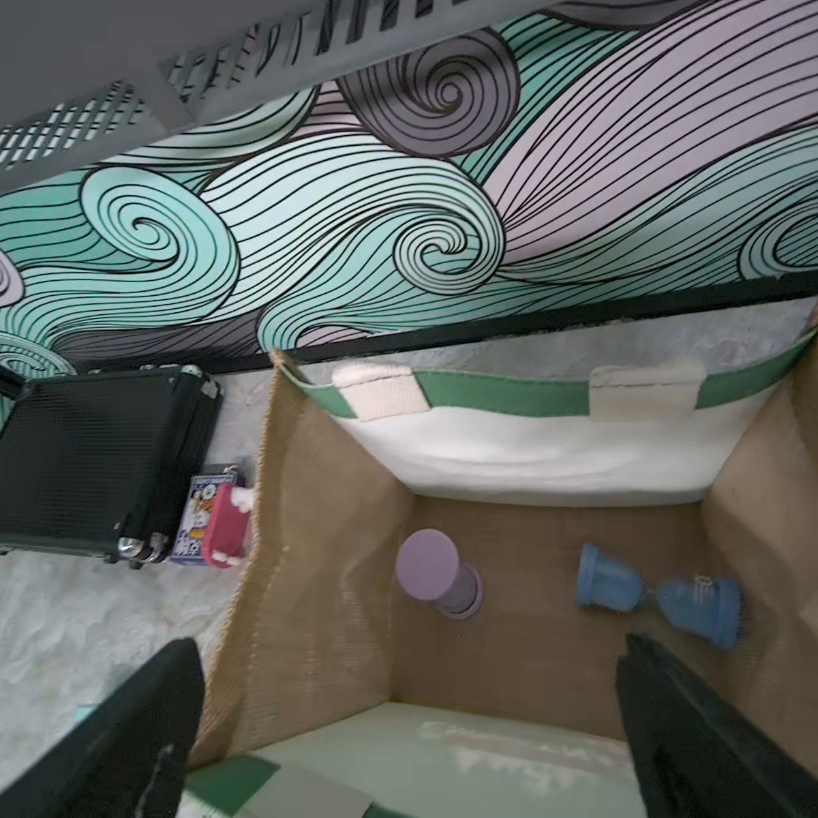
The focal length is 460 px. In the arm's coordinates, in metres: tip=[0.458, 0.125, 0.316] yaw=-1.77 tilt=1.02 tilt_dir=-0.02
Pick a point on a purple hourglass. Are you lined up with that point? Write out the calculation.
Purple hourglass: at (437, 573)
Going straight down, the gripper lands at: (519, 688)
Gap right in the image ≈ -0.039 m
Gap up in the image ≈ 0.061 m
Image right, in the arm's axes = (cos(yaw), sin(yaw)) = (cos(-1.77), sin(-1.77)) = (-0.198, -0.980)
Image up, in the arm's axes = (-sin(yaw), cos(yaw)) = (0.980, -0.198)
Move = gap right × image right + gap up × image up = -0.039 × (-0.198, -0.980) + 0.061 × (0.980, -0.198) = (0.068, 0.026) m
New position = tip + move = (0.458, 0.125) + (0.068, 0.026) = (0.526, 0.151) m
Distance to move = √(0.068² + 0.026²) = 0.073 m
Lined up (within 0.02 m)? 0.073 ≥ 0.02, so no
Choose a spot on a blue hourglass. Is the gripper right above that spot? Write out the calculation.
Blue hourglass: at (664, 596)
Going straight down, the gripper lands at: (519, 688)
Gap right in the image ≈ 0.107 m
Gap up in the image ≈ 0.052 m
Image right, in the arm's axes = (cos(yaw), sin(yaw)) = (cos(-1.77), sin(-1.77)) = (-0.198, -0.980)
Image up, in the arm's axes = (-sin(yaw), cos(yaw)) = (0.980, -0.198)
Move = gap right × image right + gap up × image up = 0.107 × (-0.198, -0.980) + 0.052 × (0.980, -0.198) = (0.030, -0.115) m
New position = tip + move = (0.458, 0.125) + (0.030, -0.115) = (0.488, 0.010) m
Distance to move = √(0.030² + (-0.115)²) = 0.119 m
Lined up (within 0.02 m)? 0.119 ≥ 0.02, so no
